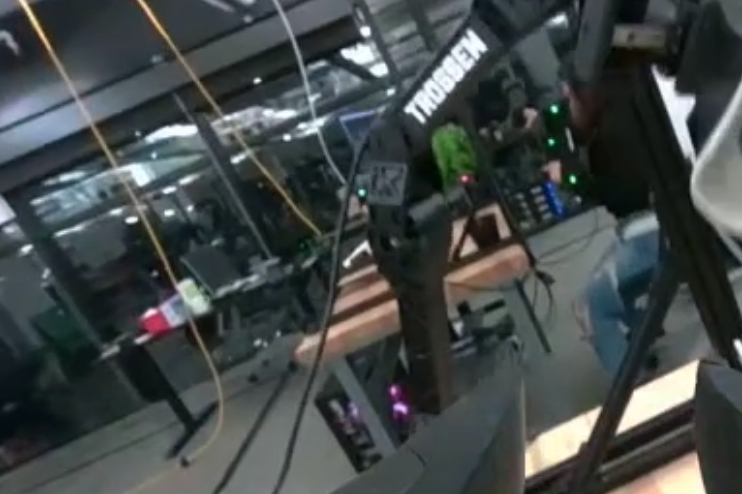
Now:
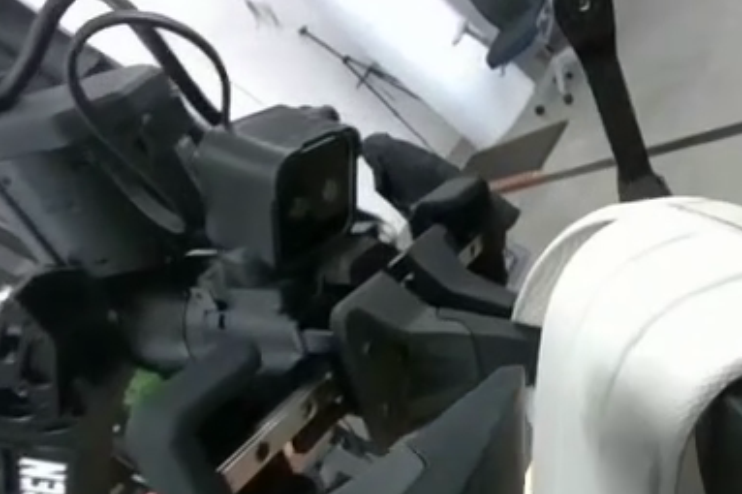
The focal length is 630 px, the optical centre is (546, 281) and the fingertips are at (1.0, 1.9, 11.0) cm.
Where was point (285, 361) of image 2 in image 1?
[666, 9]
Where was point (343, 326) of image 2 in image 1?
[704, 7]
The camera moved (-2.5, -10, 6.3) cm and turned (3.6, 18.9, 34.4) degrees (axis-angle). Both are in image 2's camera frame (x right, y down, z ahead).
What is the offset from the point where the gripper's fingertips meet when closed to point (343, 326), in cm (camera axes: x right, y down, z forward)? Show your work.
Same point in image 1: (704, 7)
Lens distortion: small
Corrected for the turn = (704, 7) rotated by (-3.6, -18.9, -34.4) degrees = (336, 68)
Disparity in y = 68 - 326 = -258 px
Pixels from centre = 68 - 281 = -213 px
Depth = (focal length * move down - pixels from centre * move ahead) / disparity = (630 * (-10) - (-213) * 6.3) / (-258) = (-6300 - (-1341.9)) / (-258) = -4958.1 / (-258) = 19.2 cm
Right of the camera = (x - centre x) * depth / focal length = (343 - 546) * 19.2 / 630 = -6.2 cm
Down from the camera = (y - centre y) * depth / focal length = (326 - 281) * 19.2 / 630 = 1.4 cm
Offset = (right, down, depth) - fingertips = (-6.2, 1.4, 19.2) - (1.0, 1.9, 11.0) = (-7.2, -0.5, 8.2) cm
Would the fingertips close on that exact spot? no
